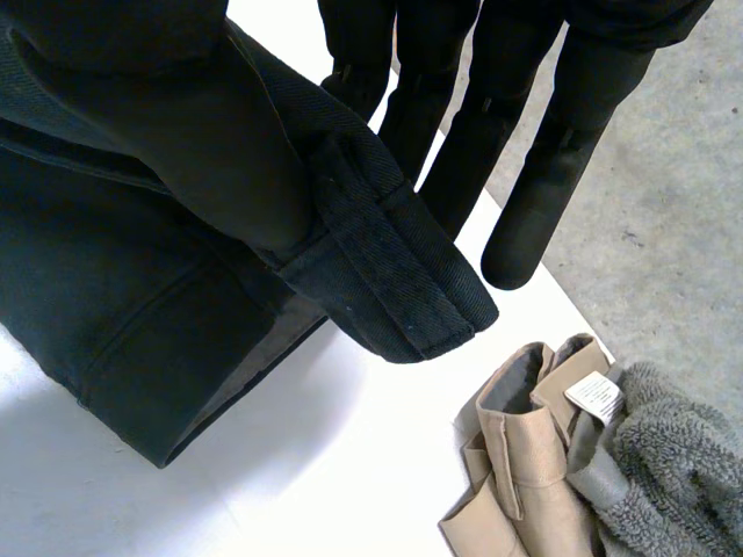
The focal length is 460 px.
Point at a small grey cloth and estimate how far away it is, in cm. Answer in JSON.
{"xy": [658, 475], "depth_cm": 21.8}
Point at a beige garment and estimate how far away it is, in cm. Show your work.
Location: (553, 522)
Opposite edges: (492, 466), (563, 449)
Apparent span = sqrt((563 - 492)**2 + (466 - 449)**2) = 73 px
True span ~ 3.9 cm
Depth = focal length * true span / apparent span = 460 * 3.9 / 73 = 24.6 cm
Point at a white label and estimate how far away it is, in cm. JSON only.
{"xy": [594, 393], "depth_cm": 31.8}
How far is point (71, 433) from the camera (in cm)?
16.0
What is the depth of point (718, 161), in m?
0.502
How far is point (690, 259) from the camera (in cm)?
53.8
